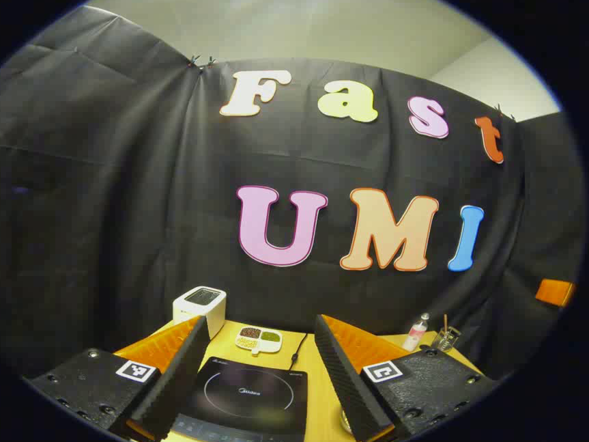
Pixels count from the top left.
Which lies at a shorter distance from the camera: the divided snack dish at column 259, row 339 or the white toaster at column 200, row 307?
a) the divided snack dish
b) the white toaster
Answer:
b) the white toaster
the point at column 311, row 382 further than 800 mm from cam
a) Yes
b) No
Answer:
b) No
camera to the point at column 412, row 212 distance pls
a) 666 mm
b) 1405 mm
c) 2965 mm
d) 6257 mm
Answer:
a) 666 mm
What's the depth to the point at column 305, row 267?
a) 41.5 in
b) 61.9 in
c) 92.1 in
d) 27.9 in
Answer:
d) 27.9 in
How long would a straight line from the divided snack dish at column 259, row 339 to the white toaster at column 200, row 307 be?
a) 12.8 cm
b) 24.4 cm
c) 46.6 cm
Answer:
b) 24.4 cm
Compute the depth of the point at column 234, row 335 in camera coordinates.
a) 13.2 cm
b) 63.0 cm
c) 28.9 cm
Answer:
b) 63.0 cm
